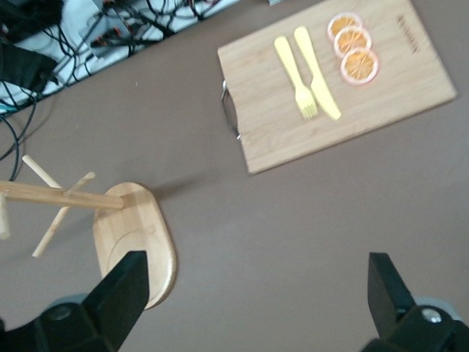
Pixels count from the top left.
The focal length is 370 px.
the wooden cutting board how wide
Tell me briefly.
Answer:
My estimate is 322 millimeters.
